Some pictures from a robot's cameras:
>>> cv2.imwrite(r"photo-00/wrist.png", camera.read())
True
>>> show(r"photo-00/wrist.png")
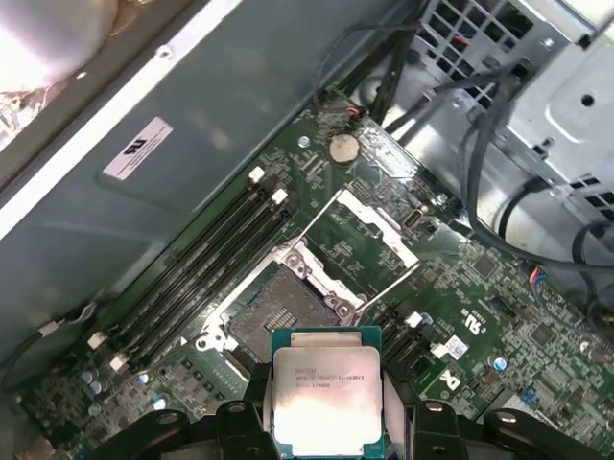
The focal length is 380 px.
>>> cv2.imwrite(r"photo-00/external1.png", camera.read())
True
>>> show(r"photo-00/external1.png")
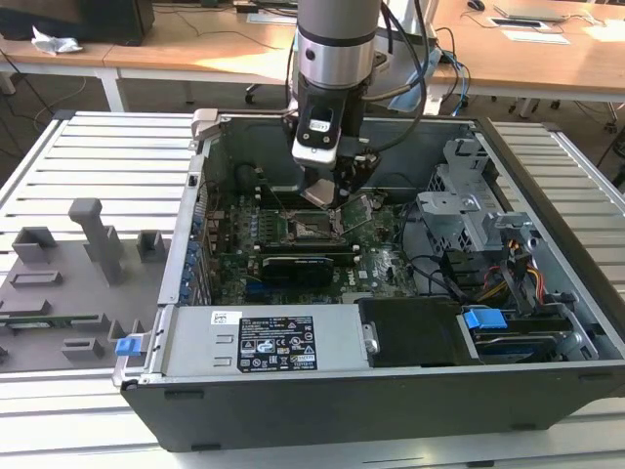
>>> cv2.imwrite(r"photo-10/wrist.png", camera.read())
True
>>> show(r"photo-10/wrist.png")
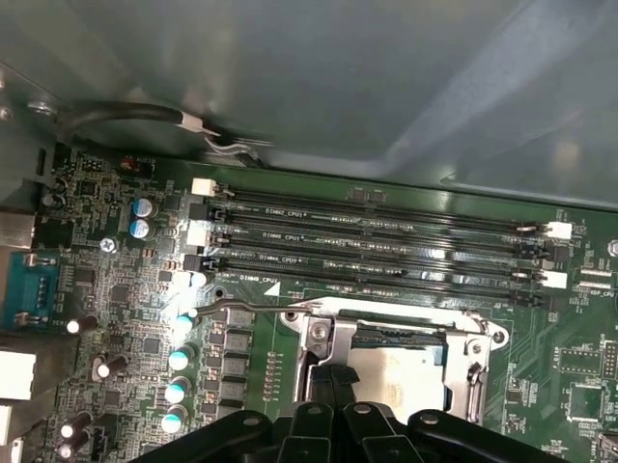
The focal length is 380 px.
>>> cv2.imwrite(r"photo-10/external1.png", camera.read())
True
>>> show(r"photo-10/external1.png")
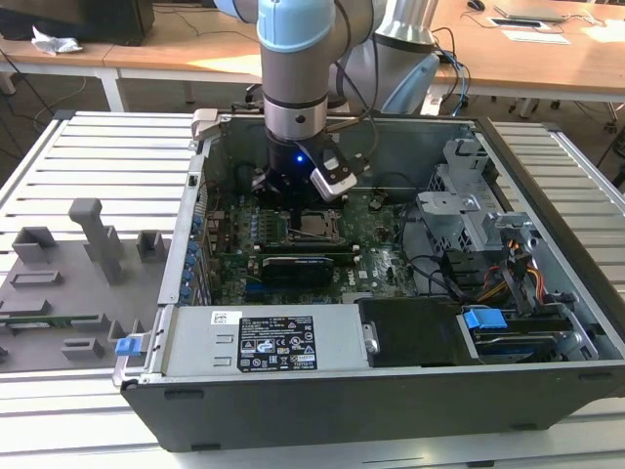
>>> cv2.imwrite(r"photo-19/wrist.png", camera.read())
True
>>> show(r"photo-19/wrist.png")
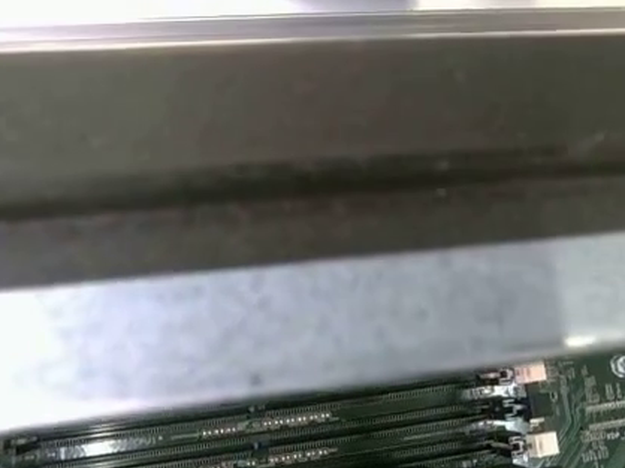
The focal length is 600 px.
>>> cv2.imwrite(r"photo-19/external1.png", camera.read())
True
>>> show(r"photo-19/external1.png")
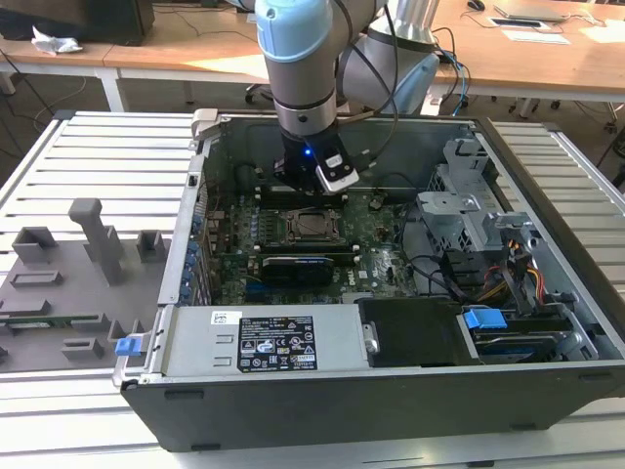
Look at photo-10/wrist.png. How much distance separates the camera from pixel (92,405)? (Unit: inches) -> 6.5 inches.
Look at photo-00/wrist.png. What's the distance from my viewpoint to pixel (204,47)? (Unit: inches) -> 4.7 inches.
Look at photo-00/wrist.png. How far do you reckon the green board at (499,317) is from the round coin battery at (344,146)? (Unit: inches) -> 6.1 inches.
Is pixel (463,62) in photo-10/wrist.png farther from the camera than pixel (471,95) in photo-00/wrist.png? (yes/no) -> No.
